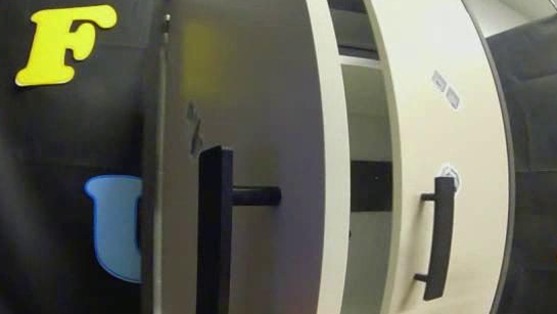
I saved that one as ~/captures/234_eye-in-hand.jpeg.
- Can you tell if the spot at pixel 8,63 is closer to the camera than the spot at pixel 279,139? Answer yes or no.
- no
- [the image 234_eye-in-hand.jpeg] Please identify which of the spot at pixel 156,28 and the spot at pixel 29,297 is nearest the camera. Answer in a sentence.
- It's the spot at pixel 156,28.
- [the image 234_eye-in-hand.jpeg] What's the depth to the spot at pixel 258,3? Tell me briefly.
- Depth: 191 millimetres.
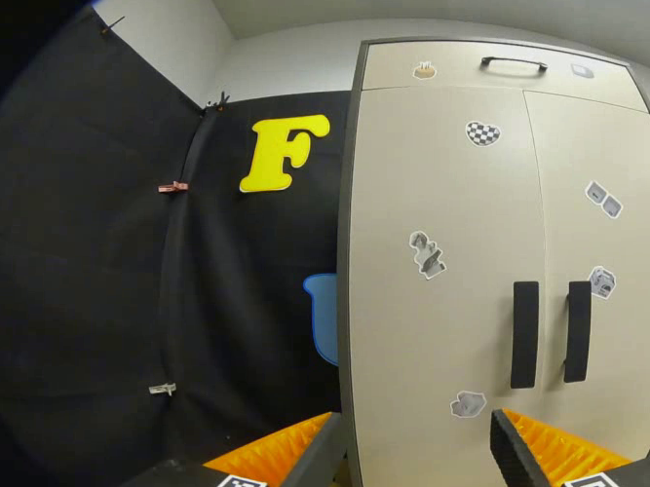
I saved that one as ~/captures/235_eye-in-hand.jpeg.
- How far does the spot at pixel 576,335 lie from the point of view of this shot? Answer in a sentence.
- Its depth is about 242 millimetres.
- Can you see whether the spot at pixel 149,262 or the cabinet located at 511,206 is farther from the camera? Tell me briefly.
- Looks like the spot at pixel 149,262.
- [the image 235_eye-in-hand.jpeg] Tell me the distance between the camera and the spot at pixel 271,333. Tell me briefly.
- Close to 904 millimetres.
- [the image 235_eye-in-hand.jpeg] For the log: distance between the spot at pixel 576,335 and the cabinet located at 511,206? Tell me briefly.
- About 195 millimetres apart.
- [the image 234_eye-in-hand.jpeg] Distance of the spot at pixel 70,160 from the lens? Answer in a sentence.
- I'd say 712 millimetres.
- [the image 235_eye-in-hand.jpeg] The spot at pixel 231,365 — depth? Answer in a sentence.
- That's 904 millimetres.
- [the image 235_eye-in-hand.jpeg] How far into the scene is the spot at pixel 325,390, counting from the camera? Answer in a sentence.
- It's about 848 millimetres away.
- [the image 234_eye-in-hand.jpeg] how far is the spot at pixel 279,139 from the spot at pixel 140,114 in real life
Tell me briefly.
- Estimated: 736 millimetres.
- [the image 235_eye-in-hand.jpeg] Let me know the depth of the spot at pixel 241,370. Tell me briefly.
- Depth: 899 millimetres.
